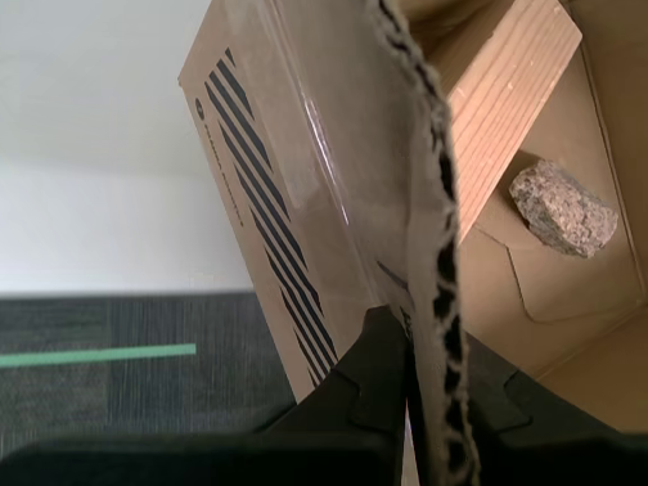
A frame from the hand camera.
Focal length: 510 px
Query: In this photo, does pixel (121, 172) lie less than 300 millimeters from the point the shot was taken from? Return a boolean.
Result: true
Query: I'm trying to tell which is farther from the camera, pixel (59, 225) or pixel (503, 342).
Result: pixel (503, 342)
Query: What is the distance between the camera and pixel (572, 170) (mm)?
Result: 322 millimeters
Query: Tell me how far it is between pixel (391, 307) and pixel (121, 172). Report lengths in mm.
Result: 166 millimeters
